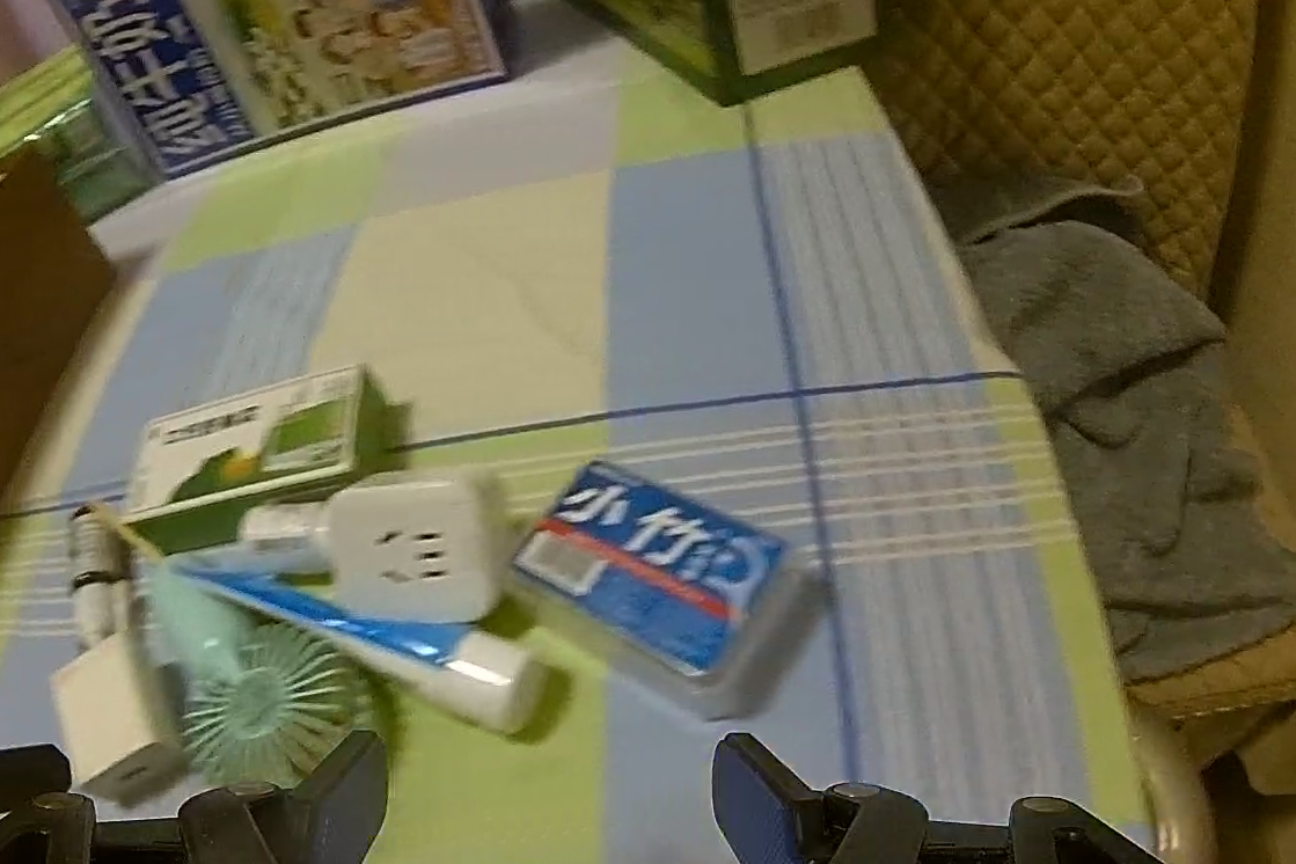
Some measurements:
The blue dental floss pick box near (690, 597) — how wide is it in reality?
56 mm
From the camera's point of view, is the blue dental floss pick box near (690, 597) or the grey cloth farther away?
the grey cloth
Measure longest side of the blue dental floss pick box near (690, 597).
90 mm
